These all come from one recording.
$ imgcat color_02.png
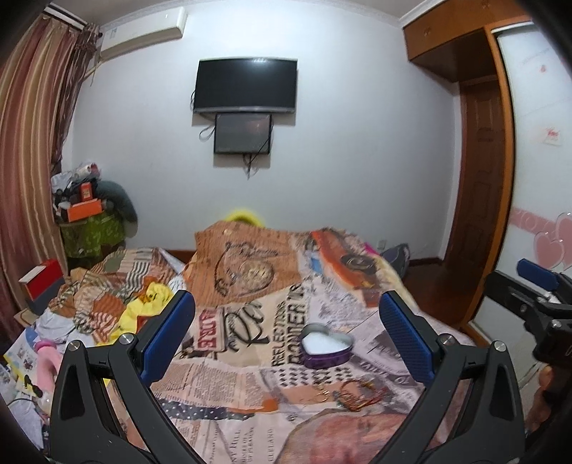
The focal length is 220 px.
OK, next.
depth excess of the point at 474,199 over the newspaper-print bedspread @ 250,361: 44.9 in.
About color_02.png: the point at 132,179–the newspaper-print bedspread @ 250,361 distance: 67.0 in.
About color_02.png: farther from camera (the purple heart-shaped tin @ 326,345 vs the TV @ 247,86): The TV.
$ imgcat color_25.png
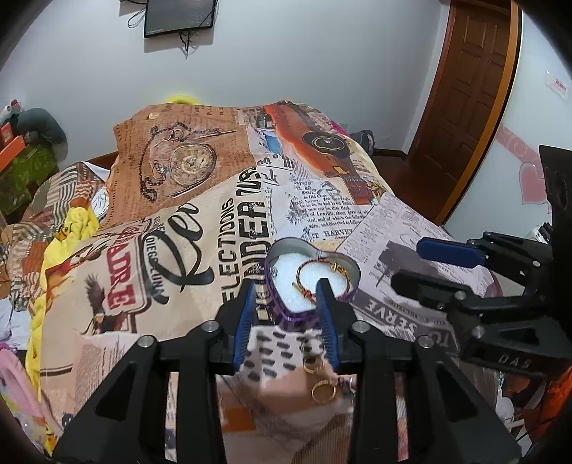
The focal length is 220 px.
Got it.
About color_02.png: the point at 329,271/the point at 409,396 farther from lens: The point at 329,271.
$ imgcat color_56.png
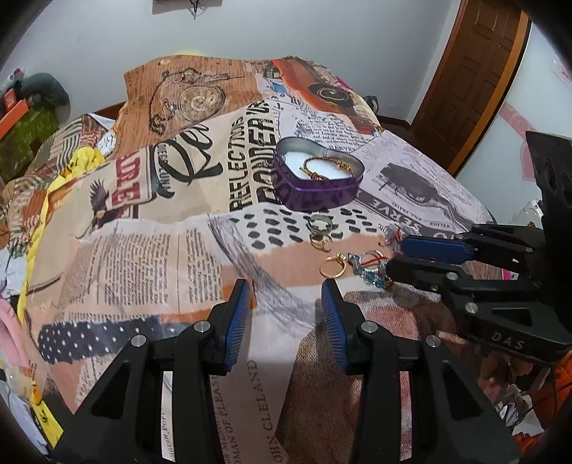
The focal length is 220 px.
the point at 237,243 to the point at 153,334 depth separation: 1.9 in.
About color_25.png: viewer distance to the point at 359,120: 63.9 in.
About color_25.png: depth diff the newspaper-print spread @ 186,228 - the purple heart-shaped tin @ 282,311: 4.7 in.
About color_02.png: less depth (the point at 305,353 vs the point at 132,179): The point at 305,353.
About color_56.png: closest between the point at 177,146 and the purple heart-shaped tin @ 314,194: The purple heart-shaped tin @ 314,194.
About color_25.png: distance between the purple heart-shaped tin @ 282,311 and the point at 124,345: 6.5 in.
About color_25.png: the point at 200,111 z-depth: 24.3 in.
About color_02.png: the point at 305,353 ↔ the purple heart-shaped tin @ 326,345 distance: 2.2 in.
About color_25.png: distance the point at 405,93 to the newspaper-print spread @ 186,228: 83.3 in.
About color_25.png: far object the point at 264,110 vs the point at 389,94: The point at 389,94.
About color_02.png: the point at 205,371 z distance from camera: 11.2 in.
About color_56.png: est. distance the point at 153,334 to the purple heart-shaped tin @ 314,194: 6.9 in.
